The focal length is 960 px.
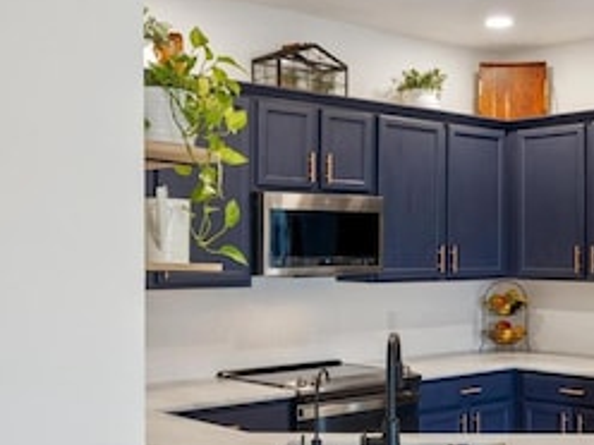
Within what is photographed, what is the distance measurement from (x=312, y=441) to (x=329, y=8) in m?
2.80

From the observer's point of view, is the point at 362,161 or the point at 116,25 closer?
the point at 116,25

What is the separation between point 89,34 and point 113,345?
0.72 m

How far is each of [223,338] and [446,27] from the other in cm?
206

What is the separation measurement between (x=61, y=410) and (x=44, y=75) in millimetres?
751

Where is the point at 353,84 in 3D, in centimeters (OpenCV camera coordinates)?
(31, -74, 523)

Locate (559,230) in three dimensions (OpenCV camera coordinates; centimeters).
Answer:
(144, 5, 514)

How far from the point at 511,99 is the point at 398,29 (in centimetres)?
83

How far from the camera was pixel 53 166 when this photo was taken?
2217 millimetres

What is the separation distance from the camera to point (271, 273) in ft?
14.1

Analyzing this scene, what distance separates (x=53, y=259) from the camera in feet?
7.27

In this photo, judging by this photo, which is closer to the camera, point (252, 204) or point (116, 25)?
point (116, 25)

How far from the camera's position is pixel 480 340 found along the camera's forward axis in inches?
223

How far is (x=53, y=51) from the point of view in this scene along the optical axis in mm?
2230

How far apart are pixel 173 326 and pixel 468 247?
1.71m

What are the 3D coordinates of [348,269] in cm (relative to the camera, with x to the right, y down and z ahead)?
(25, 23, 459)

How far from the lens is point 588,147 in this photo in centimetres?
498

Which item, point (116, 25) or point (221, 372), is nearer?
point (116, 25)

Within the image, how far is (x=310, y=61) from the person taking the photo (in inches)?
186

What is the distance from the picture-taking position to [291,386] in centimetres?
424

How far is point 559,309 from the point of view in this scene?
5495 millimetres
